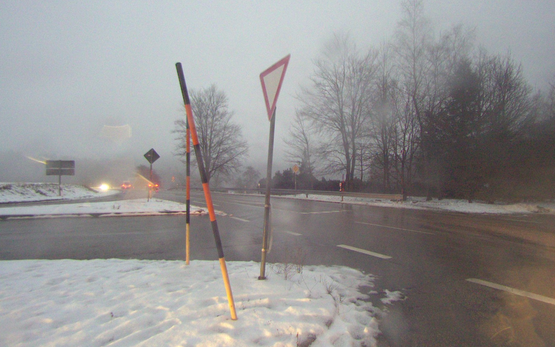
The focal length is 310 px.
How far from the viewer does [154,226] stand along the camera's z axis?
28.4 ft

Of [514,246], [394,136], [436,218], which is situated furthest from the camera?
[394,136]

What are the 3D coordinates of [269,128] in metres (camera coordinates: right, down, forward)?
(-0.10, -0.57, 4.04)

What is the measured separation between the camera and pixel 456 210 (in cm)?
1622

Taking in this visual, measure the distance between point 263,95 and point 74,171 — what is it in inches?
1212

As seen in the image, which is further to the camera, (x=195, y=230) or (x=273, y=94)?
(x=195, y=230)

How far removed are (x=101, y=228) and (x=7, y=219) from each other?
3.94 m

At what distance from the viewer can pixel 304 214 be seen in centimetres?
1237

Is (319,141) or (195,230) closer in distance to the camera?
(195,230)

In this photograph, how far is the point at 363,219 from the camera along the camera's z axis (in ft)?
37.1

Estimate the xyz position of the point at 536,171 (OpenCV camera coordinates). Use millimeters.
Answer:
(21593, -138, 25923)

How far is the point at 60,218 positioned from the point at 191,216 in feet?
14.5

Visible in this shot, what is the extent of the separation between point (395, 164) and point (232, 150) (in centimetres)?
2763

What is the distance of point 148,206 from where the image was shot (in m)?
12.4

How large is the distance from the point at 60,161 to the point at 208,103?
3198 centimetres

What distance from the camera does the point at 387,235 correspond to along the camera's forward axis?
28.1 ft

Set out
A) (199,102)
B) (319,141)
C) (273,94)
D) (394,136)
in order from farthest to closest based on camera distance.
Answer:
(319,141) > (394,136) > (273,94) > (199,102)

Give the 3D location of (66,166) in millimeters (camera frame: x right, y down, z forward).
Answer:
(-19323, -583, 28337)

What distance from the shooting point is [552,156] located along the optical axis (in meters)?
26.8

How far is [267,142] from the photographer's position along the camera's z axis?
4.03 metres

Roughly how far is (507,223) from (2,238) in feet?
48.3

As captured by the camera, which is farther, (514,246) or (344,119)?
(344,119)

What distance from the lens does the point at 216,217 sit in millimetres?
10987
